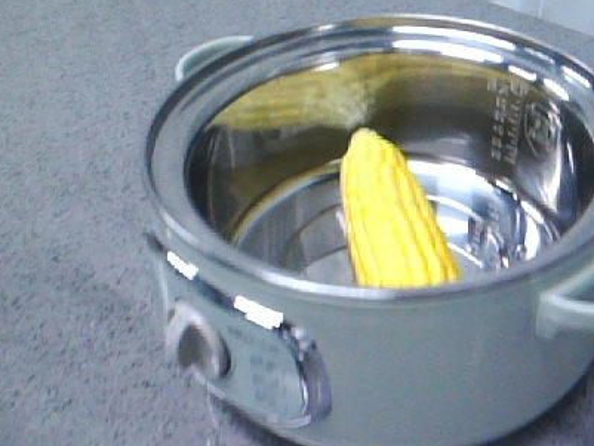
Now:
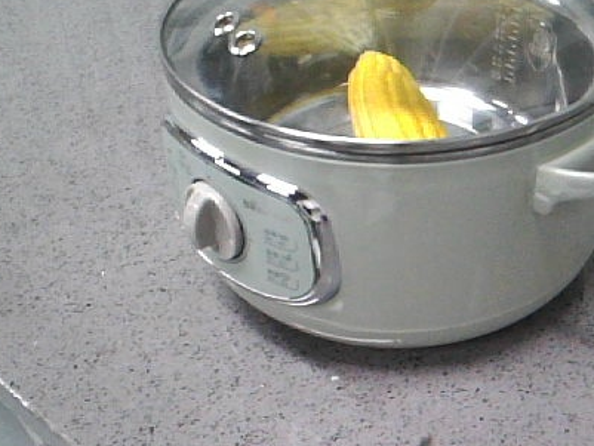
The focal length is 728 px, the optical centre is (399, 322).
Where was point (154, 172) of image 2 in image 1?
[142, 245]
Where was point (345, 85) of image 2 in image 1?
[337, 166]
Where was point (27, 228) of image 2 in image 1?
[8, 311]
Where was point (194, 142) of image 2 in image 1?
[177, 261]
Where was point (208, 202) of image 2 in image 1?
[191, 326]
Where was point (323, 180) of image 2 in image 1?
[312, 314]
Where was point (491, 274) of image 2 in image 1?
[490, 395]
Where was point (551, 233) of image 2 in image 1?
[553, 351]
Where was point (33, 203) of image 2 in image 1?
[15, 282]
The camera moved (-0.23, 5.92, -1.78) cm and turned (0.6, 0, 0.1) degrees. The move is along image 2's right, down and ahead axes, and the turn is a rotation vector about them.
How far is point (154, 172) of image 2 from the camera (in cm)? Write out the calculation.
Match in image 1: (142, 245)
Lens distortion: small
With the camera's turn undone = (142, 245) rotated by (-0.6, 0, -0.1) degrees = (142, 253)
Shift in y = 253 - 172 = 81 px
Pixels from centre = 253 - 322 = -69 px
Depth = (focal length * move down - pixels from centre * move ahead) / shift = (728 * 5.92 - (-69) * (-1.78)) / 81 = (4309.76 - 122.82) / 81 = 4186.94 / 81 = 51.7 cm
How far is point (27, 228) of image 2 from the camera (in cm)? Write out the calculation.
Match in image 1: (8, 311)
Lens distortion: small
With the camera's turn undone = (8, 311) rotated by (-0.6, 0, -0.1) degrees = (8, 319)
Shift in y = 319 - 228 = 91 px
Pixels from centre = 319 - 322 = -3 px
Depth = (focal length * move down - pixels from centre * move ahead) / shift = (728 * 5.92 - (-3) * (-1.78)) / 91 = (4309.76 - 5.34) / 91 = 4304.42 / 91 = 47.3 cm
